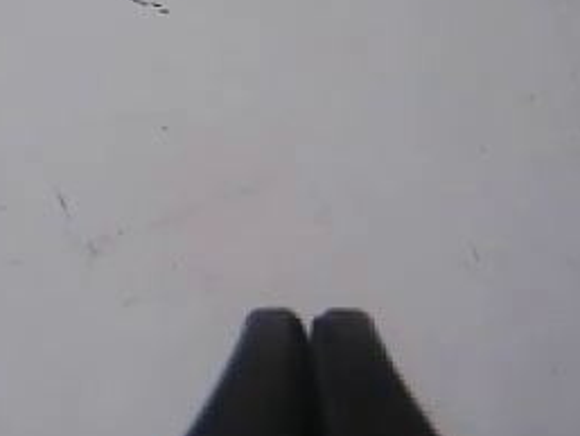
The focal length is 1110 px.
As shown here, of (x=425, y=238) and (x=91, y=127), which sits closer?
(x=425, y=238)

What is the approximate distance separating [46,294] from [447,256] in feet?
0.30

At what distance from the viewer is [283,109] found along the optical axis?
0.931 ft

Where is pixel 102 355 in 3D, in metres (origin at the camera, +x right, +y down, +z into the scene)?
(-0.041, 0.030, 0.246)

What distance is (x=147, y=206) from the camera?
269 mm

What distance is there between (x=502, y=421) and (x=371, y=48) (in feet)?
0.36

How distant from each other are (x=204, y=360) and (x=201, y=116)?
7.0cm

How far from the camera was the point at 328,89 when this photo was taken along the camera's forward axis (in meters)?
0.29

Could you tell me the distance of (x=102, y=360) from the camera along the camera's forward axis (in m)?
0.24

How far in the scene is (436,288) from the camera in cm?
24.9

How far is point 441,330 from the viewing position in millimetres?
243

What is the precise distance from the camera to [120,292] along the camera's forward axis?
25.5 cm

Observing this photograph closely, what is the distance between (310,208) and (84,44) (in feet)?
0.28

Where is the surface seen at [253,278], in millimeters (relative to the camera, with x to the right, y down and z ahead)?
(-8, 14, 254)

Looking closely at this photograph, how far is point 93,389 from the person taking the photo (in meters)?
0.24

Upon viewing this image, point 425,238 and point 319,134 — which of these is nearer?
point 425,238

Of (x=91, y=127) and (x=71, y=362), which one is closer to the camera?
(x=71, y=362)

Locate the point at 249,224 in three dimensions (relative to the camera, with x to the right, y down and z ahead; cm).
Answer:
(-1.0, 0.2, 26.3)

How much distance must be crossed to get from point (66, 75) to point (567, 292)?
14.2cm

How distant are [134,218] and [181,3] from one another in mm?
74

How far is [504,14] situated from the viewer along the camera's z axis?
29.8 cm
